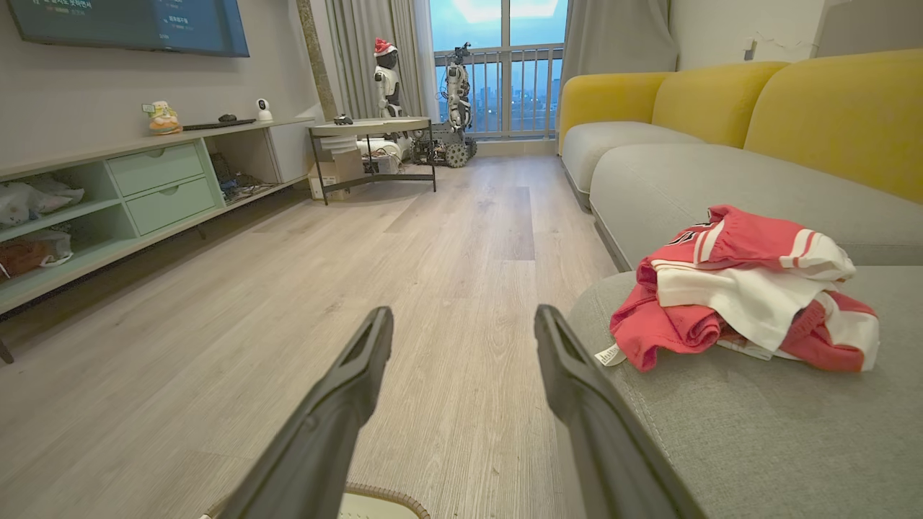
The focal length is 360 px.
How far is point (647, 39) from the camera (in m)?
2.989
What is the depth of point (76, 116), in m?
1.471
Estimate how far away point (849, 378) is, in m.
0.295
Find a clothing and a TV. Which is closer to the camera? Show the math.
Clothing: at (741, 280), depth ≈ 31.6 cm
TV: at (171, 26), depth ≈ 185.8 cm
Compare the depths: 31.6 < 185.8
Closer to the camera: clothing
